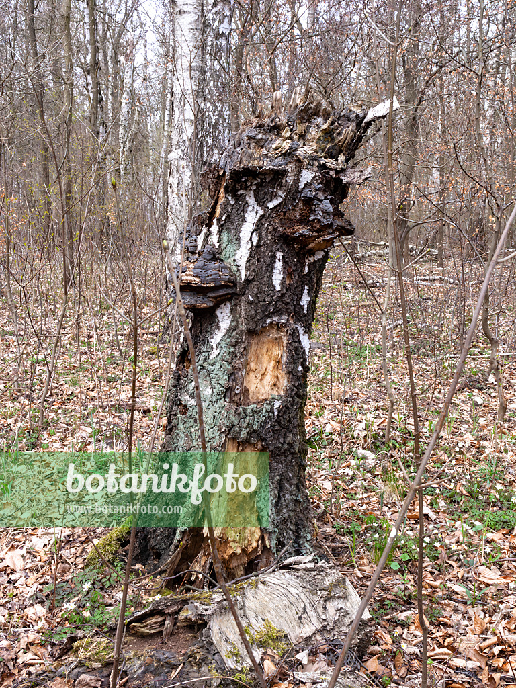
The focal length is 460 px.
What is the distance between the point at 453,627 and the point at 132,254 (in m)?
5.09

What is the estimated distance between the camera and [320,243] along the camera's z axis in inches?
87.8

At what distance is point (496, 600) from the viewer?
7.45 feet

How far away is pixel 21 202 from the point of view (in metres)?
5.83

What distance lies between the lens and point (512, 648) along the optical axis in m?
1.99

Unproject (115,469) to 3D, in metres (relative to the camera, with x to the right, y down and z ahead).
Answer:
(-1.01, 0.89, 3.23)

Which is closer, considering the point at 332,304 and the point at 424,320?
the point at 424,320

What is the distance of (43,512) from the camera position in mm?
2865

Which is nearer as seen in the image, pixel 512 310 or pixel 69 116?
pixel 69 116

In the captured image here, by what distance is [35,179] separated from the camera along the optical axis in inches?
570

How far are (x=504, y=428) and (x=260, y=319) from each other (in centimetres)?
296

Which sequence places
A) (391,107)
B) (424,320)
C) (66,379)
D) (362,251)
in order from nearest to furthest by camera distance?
(391,107) → (66,379) → (424,320) → (362,251)

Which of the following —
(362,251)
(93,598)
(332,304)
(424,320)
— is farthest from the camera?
(362,251)

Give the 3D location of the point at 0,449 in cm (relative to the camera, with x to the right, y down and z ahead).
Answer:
(-192, 79, 342)

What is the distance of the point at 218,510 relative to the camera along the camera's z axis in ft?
7.14

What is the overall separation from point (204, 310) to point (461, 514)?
7.08 feet

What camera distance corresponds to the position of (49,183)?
773 centimetres

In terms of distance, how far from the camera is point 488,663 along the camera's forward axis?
1.92 metres

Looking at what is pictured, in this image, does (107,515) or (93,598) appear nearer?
(93,598)

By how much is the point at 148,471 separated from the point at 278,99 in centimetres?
193

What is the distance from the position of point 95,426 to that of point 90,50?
9.48 m

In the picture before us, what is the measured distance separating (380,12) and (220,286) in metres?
7.82

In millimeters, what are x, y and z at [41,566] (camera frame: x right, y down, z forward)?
(-1196, 1229, 2531)
